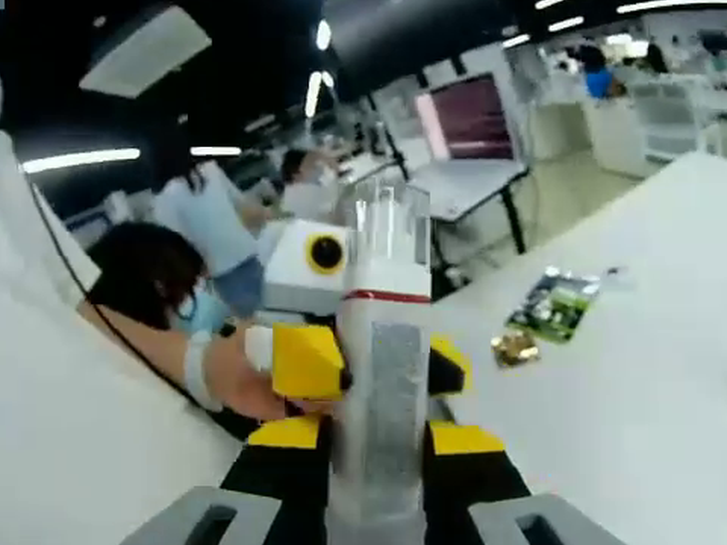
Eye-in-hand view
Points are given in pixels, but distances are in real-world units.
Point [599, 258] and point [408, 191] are 554 millimetres apart.
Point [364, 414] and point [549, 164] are 3809 millimetres apart.
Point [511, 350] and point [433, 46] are 631 millimetres apart.
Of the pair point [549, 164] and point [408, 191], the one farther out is point [549, 164].
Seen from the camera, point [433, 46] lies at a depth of 565 millimetres.
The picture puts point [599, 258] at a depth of 471 millimetres.
